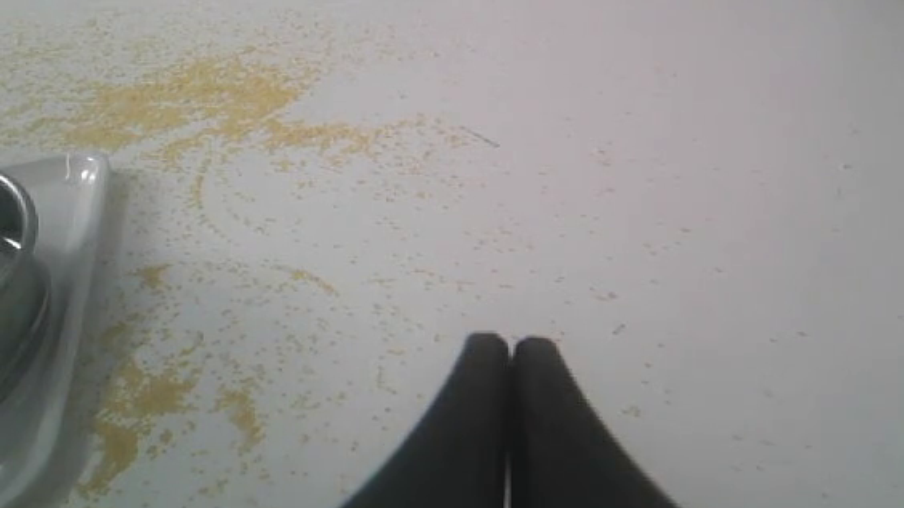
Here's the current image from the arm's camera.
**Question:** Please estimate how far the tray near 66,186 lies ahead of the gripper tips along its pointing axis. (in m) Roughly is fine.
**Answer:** approx. 0.34 meters

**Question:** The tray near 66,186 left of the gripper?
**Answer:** yes

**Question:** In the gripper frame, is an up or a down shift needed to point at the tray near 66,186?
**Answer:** down

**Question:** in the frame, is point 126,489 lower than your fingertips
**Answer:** yes

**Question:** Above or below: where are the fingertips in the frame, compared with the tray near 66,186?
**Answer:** below

